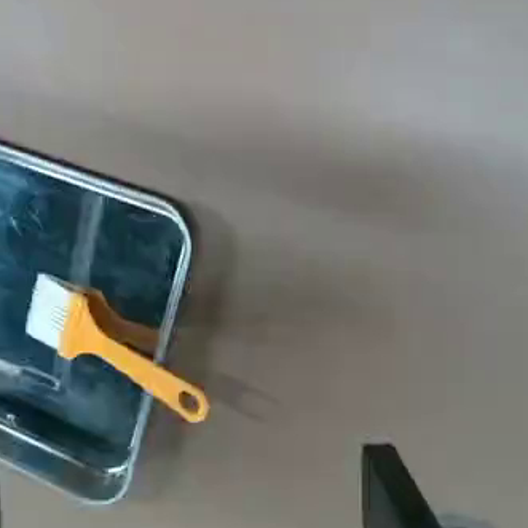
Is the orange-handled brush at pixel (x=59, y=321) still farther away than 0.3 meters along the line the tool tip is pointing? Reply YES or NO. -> NO
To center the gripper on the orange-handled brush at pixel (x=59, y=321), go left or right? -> left
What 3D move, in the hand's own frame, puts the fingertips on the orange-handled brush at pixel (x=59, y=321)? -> left by 0.097 meters; down by 0.033 meters; forward by 0.247 meters
